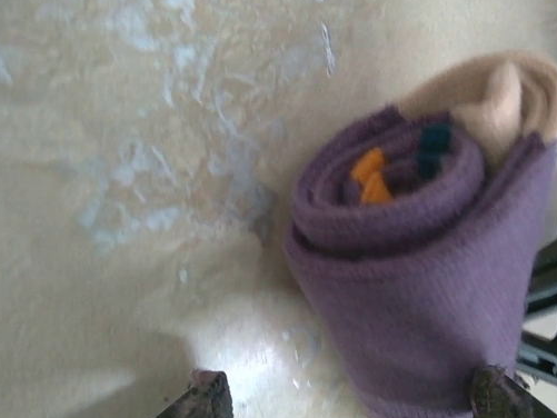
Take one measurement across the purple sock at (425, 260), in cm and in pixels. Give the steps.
True size ~ 5.6 cm
Edge pixels: (288, 229), (527, 284)
Apparent size = sqrt((527 - 288)**2 + (284 - 229)**2) = 245 px
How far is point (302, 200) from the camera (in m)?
0.097
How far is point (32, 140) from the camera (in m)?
0.073
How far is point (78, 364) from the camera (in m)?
0.084
